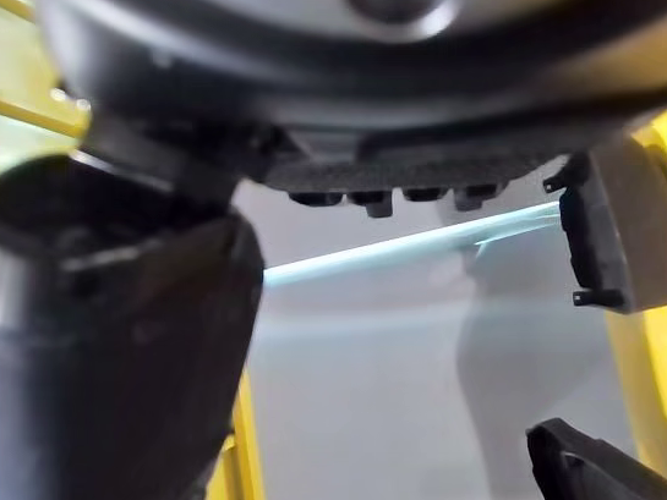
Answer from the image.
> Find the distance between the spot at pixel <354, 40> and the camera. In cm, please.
5.0 cm
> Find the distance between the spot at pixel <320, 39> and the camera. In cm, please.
5.0 cm
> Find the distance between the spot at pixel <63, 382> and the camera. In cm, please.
4.2 cm
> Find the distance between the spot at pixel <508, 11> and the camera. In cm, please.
4.7 cm
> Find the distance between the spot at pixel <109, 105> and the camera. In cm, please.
5.0 cm
